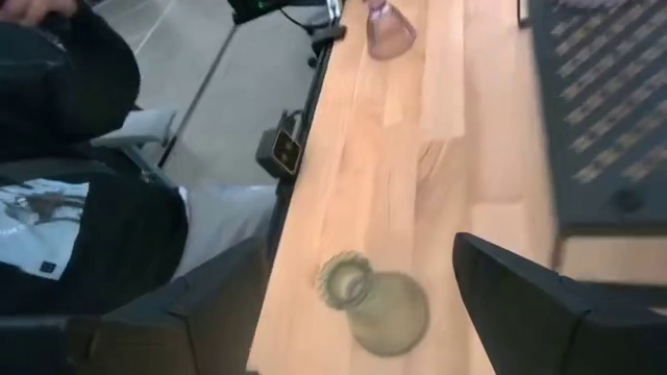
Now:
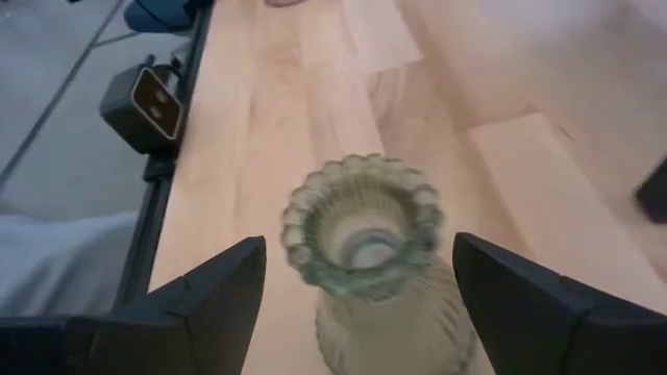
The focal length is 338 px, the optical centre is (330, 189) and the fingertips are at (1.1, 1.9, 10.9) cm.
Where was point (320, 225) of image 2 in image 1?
[335, 278]
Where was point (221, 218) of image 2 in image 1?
[313, 234]
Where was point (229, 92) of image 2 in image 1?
[331, 137]
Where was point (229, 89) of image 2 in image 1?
[331, 134]
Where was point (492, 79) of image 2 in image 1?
[505, 166]
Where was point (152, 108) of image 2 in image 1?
[283, 154]
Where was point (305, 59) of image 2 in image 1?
[385, 119]
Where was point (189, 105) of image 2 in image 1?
[305, 145]
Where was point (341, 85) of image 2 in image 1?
[402, 148]
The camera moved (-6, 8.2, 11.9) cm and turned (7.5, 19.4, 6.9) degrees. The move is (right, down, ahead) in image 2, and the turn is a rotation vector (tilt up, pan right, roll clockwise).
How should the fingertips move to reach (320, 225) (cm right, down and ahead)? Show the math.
In image 1: (335, 278)
Lens distortion: small
Without the rotation = (335, 278) rotated by (-7.5, -19.4, -6.9) degrees = (229, 339)
Shift in y = 339 − 225 = 114 px
Pixels from centre = 339 − 189 = 150 px
Depth = (focal length × move down − pixels from centre × move ahead) ÷ shift = (338 × 8.2 − 150 × 11.9) ÷ 114 = (2771.6 − 1785) ÷ 114 = 986.6 ÷ 114 = 8.7 cm
Right of the camera = (x − centre x) × depth ÷ focal length = (320 − 330) × 8.7 ÷ 338 = -0.3 cm
Down from the camera = (y − centre y) × depth ÷ focal length = (225 − 189) × 8.7 ÷ 338 = 0.9 cm
From the fingertips = (right, down, depth) − fingertips = (-0.3, 0.9, 8.7) − (1.1, 1.9, 10.9) = (-1.4, -1.0, -2.2) cm
Between the fingers? maybe
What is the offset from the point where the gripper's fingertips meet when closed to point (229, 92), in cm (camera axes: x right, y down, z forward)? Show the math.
In image 1: (331, 137)
Lens distortion: small
Without the rotation = (331, 137) rotated by (-7.5, -19.4, -6.9) degrees = (209, 188)
Shift in y = 188 − 92 = 96 px
Pixels from centre = 188 − 189 = -1 px
Depth = (focal length × move down − pixels from centre × move ahead) ÷ shift = (338 × 8.2 − (-1) × 11.9) ÷ 96 = (2771.6 − (-11.9)) ÷ 96 = 2783.5 ÷ 96 = 29.0 cm
Right of the camera = (x − centre x) × depth ÷ focal length = (229 − 330) × 29.0 ÷ 338 = -8.7 cm
Down from the camera = (y − centre y) × depth ÷ focal length = (92 − 189) × 29.0 ÷ 338 = -8.3 cm
From the fingertips = (right, down, depth) − fingertips = (-8.7, -8.3, 29.0) − (1.1, 1.9, 10.9) = (-9.8, -10.2, 18.1) cm
Between the fingers? no
